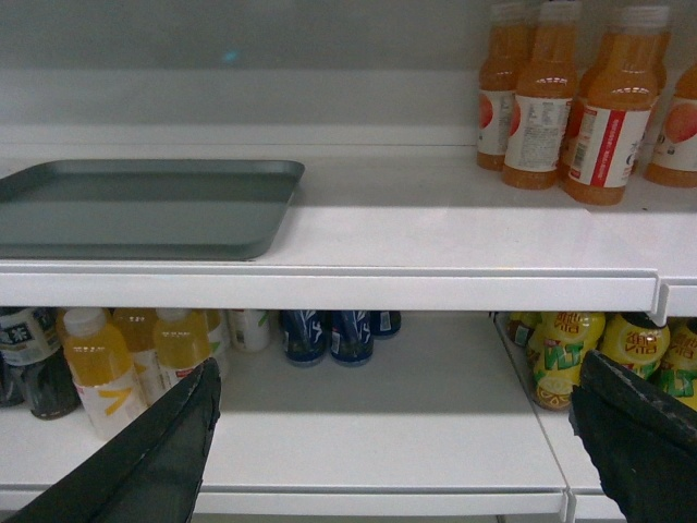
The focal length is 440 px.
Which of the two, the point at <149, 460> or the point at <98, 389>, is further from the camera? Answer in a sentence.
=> Looking at the point at <149, 460> and the point at <98, 389>, the one further back is the point at <98, 389>.
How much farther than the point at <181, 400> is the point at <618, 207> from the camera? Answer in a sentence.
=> The additional distance from the camera to the point at <618, 207>, beyond the point at <181, 400>, is 413 millimetres.
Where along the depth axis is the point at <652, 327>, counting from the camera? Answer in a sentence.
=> Along the camera's viewing axis, the point at <652, 327> is 506 millimetres out.
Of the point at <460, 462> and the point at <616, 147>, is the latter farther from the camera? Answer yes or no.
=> No.
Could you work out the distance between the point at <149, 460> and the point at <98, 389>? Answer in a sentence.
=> The estimated distance from the point at <98, 389> to the point at <149, 460> is 533 millimetres.
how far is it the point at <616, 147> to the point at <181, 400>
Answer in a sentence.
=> The vector from the point at <616, 147> to the point at <181, 400> has a length of 525 millimetres.
